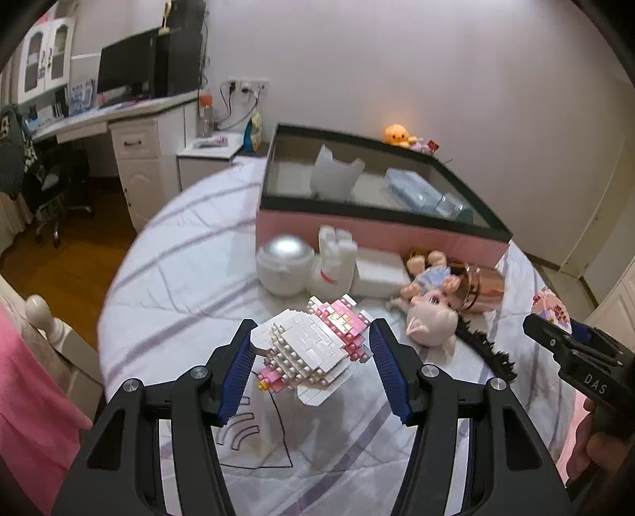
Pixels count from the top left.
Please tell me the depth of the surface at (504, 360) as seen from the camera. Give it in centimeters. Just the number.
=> 14.7
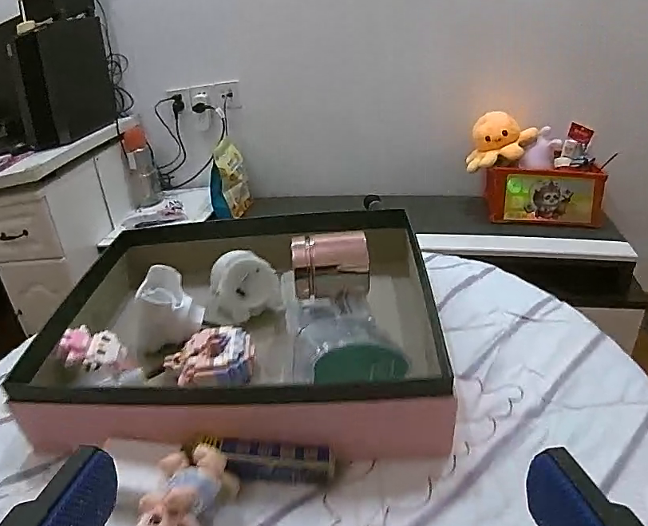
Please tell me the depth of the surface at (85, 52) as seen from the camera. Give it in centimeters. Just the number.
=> 127.8
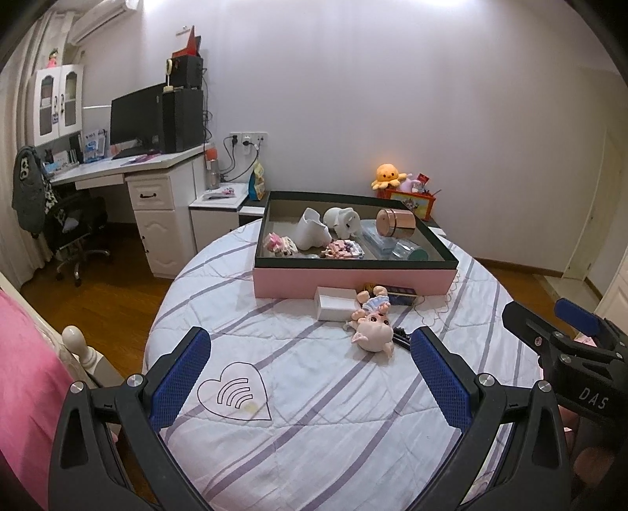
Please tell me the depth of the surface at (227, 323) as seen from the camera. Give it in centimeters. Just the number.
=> 25.4
